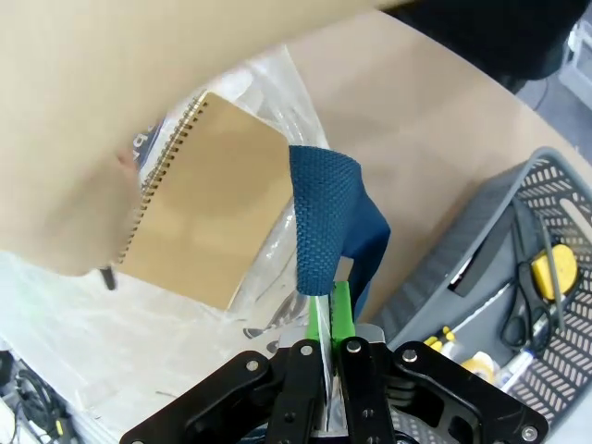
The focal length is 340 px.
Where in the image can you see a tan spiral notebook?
(203, 222)

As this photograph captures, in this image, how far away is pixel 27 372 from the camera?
0.51 meters

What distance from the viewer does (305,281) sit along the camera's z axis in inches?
4.50

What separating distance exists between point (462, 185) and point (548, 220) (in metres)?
0.12

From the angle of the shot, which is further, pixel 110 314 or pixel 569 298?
pixel 110 314

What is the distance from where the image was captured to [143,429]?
0.07 metres

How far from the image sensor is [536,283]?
327mm

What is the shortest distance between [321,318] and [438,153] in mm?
311

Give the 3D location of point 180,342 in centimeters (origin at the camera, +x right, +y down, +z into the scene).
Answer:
(-14.6, 14.3, 38.9)

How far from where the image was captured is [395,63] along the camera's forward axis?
1.167 ft

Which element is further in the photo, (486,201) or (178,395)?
(178,395)

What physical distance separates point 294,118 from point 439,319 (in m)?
0.29

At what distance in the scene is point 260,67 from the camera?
1.215 ft

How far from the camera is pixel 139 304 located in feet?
1.28

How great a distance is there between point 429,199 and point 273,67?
0.24m

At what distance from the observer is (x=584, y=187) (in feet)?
0.68

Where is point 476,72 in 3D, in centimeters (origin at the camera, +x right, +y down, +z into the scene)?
(22.5, -19.5, 34.6)

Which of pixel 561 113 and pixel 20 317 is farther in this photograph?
pixel 561 113
